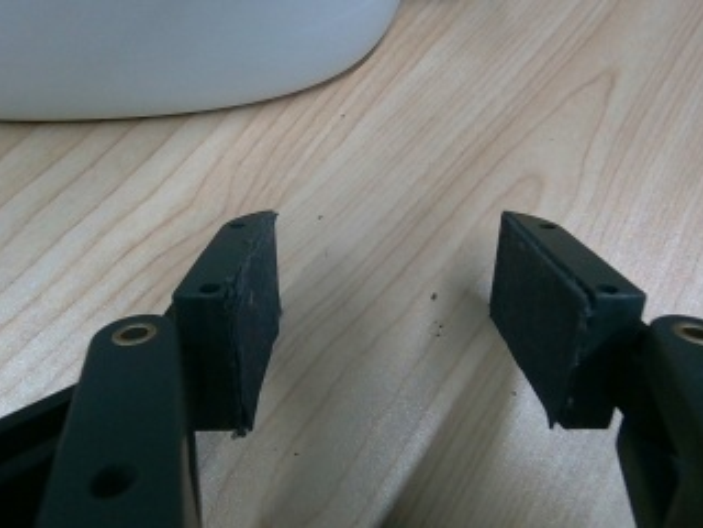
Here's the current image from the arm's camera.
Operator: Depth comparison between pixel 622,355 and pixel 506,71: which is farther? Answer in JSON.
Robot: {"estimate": "pixel 506,71"}
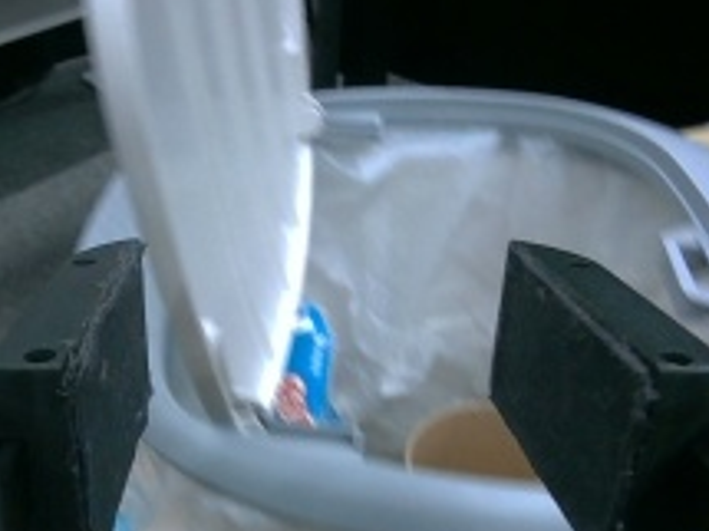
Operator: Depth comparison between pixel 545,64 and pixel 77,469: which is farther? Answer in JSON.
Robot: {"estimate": "pixel 545,64"}
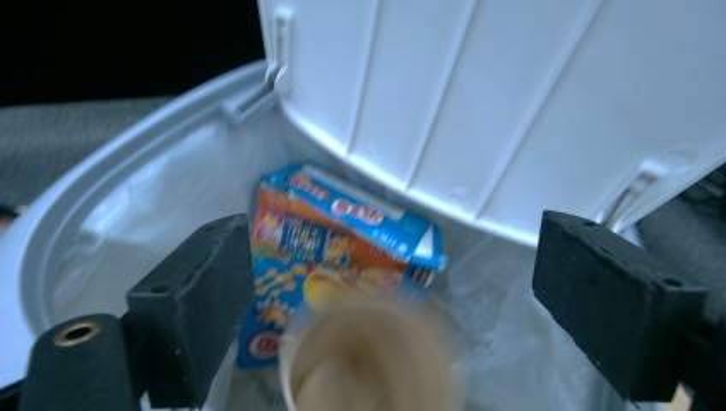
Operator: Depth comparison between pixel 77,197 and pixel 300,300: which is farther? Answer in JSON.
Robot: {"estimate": "pixel 300,300"}
